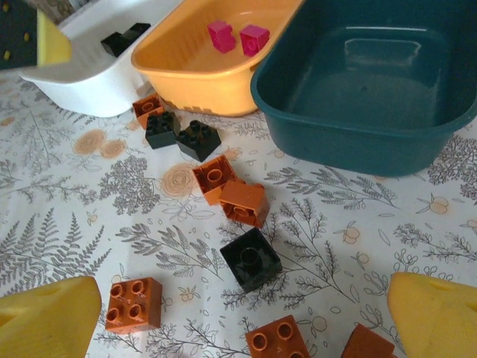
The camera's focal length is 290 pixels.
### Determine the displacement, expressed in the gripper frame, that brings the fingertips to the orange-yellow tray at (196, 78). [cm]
4.1 centimetres left, 4.2 centimetres up, 21.6 centimetres forward

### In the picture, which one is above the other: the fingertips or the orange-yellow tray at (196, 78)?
the orange-yellow tray at (196, 78)

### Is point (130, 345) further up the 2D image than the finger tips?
no

